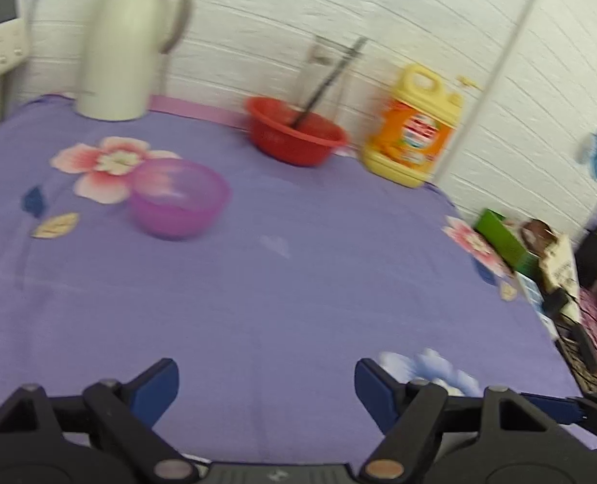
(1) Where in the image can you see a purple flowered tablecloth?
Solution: column 269, row 294
